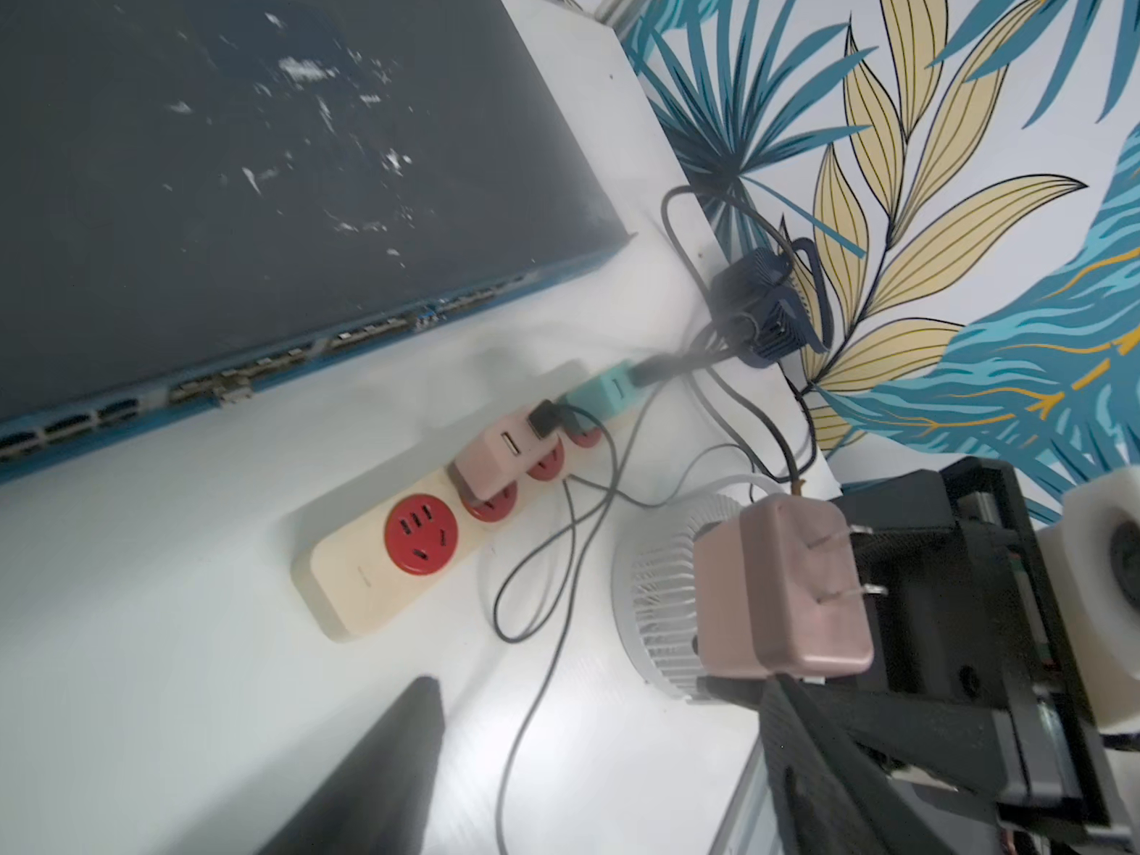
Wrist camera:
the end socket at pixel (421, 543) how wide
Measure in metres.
Probably around 0.035 m.

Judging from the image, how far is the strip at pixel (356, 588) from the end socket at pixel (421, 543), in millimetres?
Around 34 mm.

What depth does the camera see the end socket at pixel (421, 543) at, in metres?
Around 0.237 m.

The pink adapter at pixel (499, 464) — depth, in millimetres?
Close to 228 mm.

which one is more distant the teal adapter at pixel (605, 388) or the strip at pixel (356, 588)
The teal adapter is further away.

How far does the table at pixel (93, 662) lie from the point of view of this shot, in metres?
The camera is 0.175 m from the table at pixel (93, 662).

